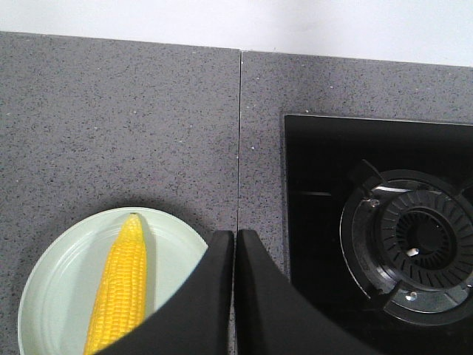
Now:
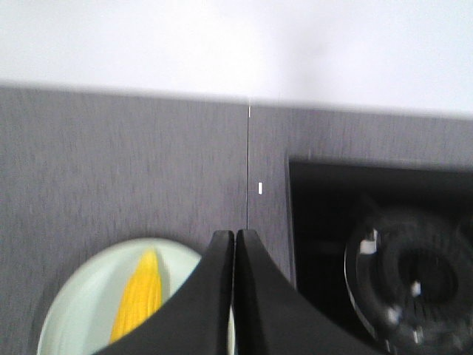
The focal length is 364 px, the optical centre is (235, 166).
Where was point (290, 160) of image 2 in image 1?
[286, 119]
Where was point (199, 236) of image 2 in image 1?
[188, 200]
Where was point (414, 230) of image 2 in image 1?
[415, 193]
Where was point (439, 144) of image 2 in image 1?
[445, 99]
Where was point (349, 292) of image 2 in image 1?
[344, 255]
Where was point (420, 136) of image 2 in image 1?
[425, 89]
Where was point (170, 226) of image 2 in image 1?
[155, 189]
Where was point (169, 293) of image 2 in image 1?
[155, 261]
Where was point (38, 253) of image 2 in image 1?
[11, 219]
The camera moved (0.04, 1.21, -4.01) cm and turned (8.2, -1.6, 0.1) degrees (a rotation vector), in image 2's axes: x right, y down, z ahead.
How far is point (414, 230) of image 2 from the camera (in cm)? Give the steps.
Same point in image 1: (415, 193)
Lens distortion: small
With the camera's turn undone = (415, 193) rotated by (-8.2, 1.6, -0.1) degrees = (432, 247)
Disparity in x = 432 − 414 = 18 px
Pixels from centre = 432 − 235 = 197 px
Depth = (focal length × move right − pixels from centre × move ahead) ÷ disparity = (364 × 0.04 − 197 × (-4.01)) ÷ 18 = (14.56 − (-789.97)) ÷ 18 = 804.53 ÷ 18 = 44.7 cm
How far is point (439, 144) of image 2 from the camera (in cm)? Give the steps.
Same point in image 1: (445, 99)
Lens distortion: small
With the camera's turn undone = (445, 99) rotated by (-8.2, 1.6, -0.1) degrees = (455, 151)
Disparity in x = 455 − 439 = 16 px
Pixels from centre = 455 − 235 = 220 px
Depth = (focal length × move right − pixels from centre × move ahead) ÷ disparity = (364 × 0.04 − 220 × (-4.01)) ÷ 16 = (14.56 − (-882.2)) ÷ 16 = 896.76 ÷ 16 = 56.0 cm
